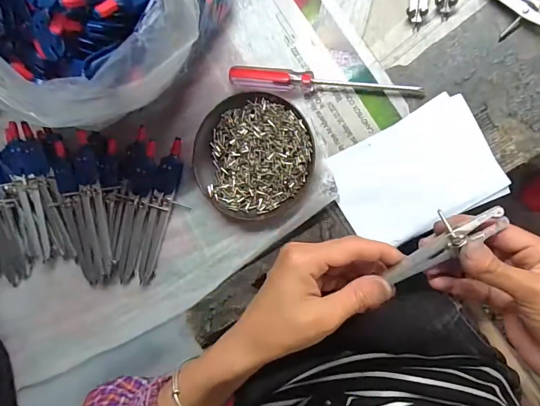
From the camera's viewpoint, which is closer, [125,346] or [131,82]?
[131,82]

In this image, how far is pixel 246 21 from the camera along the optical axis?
0.387 meters

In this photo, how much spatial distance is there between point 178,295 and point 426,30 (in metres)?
0.345

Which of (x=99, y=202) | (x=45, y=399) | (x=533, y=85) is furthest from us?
(x=45, y=399)

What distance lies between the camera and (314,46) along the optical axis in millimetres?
361

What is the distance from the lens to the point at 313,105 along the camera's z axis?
1.184ft

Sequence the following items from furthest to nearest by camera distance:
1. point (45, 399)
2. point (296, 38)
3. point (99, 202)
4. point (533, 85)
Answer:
1. point (45, 399)
2. point (99, 202)
3. point (296, 38)
4. point (533, 85)

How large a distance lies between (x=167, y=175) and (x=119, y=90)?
0.115 metres

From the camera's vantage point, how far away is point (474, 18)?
0.315m

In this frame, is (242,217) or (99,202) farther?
(99,202)

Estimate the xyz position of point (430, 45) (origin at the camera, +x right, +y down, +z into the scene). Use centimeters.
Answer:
(14.1, -13.7, 32.8)

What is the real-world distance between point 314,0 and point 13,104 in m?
0.274

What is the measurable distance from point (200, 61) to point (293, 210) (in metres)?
0.183

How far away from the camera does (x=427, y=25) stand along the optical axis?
32.8cm

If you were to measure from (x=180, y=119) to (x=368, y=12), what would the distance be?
21.0 cm

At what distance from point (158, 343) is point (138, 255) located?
9.4 centimetres

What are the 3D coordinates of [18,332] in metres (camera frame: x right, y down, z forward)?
(-0.290, 0.150, 0.473)

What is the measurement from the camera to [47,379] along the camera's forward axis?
0.454 meters

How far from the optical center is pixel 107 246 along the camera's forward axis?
1.377 feet

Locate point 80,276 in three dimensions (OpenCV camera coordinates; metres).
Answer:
(-0.208, 0.081, 0.443)

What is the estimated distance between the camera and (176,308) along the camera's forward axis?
0.408 metres

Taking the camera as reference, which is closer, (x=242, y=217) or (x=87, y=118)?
(x=87, y=118)

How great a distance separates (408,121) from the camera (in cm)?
33.6
